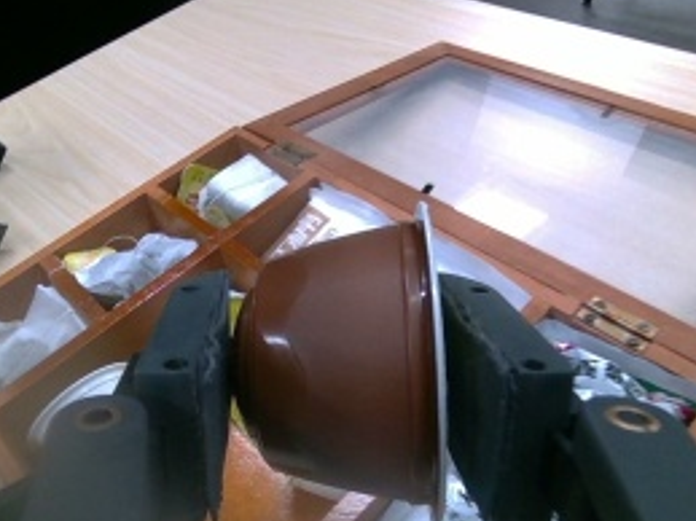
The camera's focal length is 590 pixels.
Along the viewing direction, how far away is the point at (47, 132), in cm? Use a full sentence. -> From the lens, the point at (47, 132) is about 44.5 cm away.
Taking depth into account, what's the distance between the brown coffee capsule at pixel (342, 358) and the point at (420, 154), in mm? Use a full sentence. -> The actual distance between the brown coffee capsule at pixel (342, 358) and the point at (420, 154) is close to 300 mm.
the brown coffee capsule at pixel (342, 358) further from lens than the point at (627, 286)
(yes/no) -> No.
